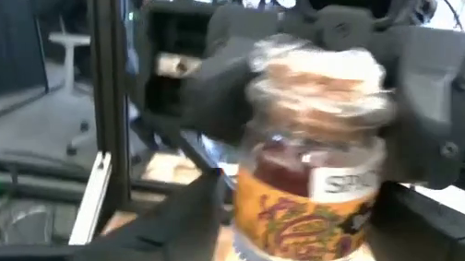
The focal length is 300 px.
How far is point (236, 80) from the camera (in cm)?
8.6
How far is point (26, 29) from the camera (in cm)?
251.9
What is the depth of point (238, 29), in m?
0.12
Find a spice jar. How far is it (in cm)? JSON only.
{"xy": [312, 158], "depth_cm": 7.7}
